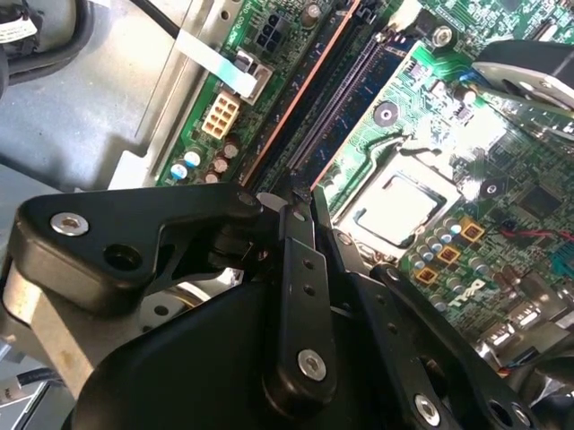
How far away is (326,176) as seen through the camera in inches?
7.34

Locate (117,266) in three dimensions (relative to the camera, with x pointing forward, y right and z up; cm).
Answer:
(7.1, -3.4, -1.1)

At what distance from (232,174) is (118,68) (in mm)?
77

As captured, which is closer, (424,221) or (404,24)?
(404,24)

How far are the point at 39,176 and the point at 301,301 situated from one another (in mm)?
194

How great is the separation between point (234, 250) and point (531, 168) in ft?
0.555

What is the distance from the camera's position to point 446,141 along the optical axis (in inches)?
7.00

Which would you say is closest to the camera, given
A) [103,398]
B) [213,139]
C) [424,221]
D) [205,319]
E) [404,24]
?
[103,398]

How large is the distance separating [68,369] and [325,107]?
0.138 metres

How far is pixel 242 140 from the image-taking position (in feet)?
0.550

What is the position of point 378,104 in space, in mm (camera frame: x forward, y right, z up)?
(167, 44, 52)

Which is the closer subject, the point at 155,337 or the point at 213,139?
the point at 155,337

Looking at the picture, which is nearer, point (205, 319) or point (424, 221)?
point (205, 319)

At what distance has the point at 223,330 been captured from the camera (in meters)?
0.071

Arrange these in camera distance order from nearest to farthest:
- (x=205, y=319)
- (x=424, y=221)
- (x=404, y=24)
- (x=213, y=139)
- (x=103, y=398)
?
(x=103, y=398), (x=205, y=319), (x=404, y=24), (x=213, y=139), (x=424, y=221)

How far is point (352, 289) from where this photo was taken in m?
0.097

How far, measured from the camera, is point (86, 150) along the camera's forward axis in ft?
0.637

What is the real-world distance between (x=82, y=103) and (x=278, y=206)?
5.06 inches

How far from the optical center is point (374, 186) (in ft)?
0.609

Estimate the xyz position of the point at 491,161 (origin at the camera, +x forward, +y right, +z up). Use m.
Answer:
(0.184, 0.108, 0.028)

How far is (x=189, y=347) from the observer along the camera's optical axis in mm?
64

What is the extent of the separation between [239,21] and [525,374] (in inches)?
8.95

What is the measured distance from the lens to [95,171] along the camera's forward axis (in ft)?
0.656
